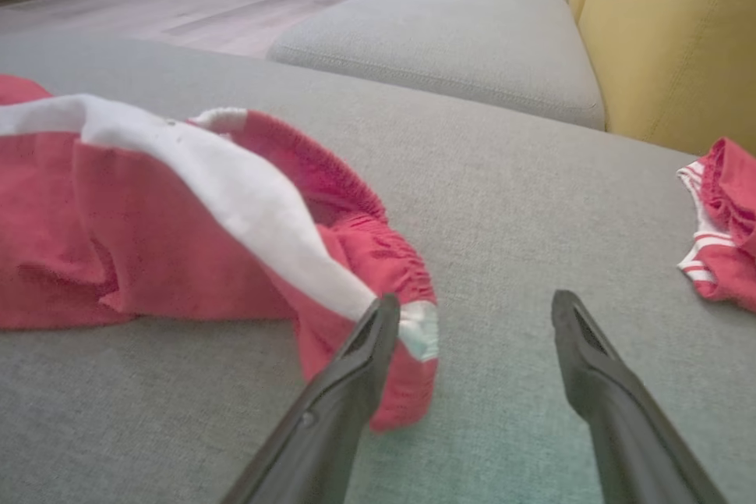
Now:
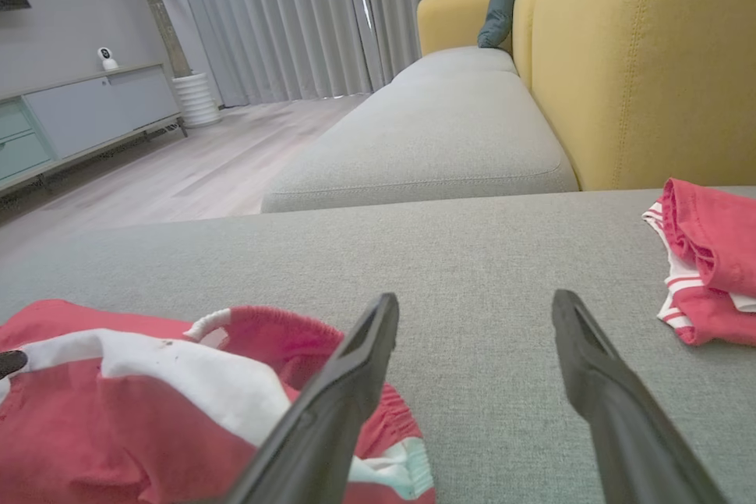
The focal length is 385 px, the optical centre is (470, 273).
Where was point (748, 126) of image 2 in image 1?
out of view
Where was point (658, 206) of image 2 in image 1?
[697, 165]
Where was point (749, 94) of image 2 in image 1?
out of view
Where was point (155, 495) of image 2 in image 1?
[120, 300]
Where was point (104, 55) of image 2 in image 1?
out of view
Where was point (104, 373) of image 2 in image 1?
[85, 138]
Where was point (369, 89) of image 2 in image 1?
out of view
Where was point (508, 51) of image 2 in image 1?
out of view
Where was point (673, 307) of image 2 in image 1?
[697, 260]
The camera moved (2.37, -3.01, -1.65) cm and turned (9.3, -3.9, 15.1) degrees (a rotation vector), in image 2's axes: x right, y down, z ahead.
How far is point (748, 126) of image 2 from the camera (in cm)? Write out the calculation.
In image 1: out of view, so can't triangulate
Estimated depth ≈ 49.2 cm
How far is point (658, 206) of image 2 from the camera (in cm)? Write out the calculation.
In image 1: (697, 165)
Lens distortion: small
With the camera's turn undone = (697, 165) rotated by (-9.3, 3.9, -15.1) degrees = (694, 169)
Shift in y = 169 − 206 = -37 px
Pixels from centre = 169 − 273 = -104 px
Depth = (focal length × move down − pixels from centre × move ahead) / shift = (385 × (-3.01) − (-104) × (-1.65)) / (-37) = (-1158.85 − 171.6) / (-37) = -1330.45 / (-37) = 36.0 cm
